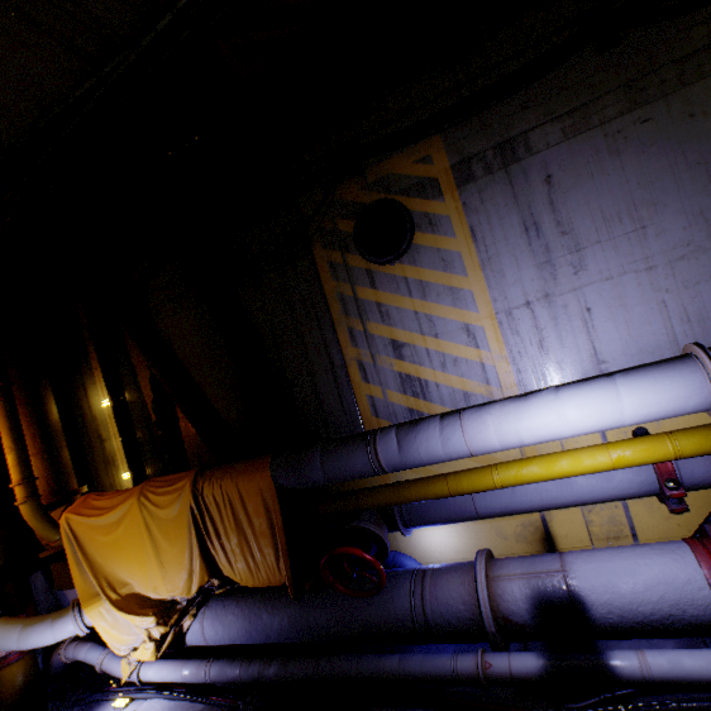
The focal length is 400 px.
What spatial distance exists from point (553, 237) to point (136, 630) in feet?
23.8

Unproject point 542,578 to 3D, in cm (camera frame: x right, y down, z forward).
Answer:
(177, 212, 371)

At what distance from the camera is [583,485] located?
3881 millimetres

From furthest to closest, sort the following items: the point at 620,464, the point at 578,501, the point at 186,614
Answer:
the point at 186,614 > the point at 578,501 > the point at 620,464

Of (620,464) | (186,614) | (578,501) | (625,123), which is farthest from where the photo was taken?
(186,614)

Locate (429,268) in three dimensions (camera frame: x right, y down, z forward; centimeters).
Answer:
(95, -109, 511)

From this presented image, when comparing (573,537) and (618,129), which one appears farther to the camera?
(573,537)

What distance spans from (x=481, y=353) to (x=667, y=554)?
2.61m

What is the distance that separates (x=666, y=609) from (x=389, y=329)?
389 cm

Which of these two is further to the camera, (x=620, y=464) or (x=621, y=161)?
(x=621, y=161)

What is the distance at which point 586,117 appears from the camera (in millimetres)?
4350

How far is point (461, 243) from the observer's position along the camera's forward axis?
494 centimetres

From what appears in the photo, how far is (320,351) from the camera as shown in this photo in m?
5.78

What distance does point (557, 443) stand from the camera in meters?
4.62

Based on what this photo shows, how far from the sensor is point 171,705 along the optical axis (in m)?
4.70

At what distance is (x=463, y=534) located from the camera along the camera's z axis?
511cm

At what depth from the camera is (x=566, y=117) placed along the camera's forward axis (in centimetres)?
443

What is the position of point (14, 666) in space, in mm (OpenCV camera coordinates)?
(-4780, 4375, 5781)

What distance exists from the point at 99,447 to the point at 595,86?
9.31 m

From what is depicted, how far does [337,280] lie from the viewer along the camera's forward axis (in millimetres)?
5621

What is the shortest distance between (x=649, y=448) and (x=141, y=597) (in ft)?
20.8

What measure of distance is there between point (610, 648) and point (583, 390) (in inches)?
94.4

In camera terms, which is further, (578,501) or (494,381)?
(494,381)
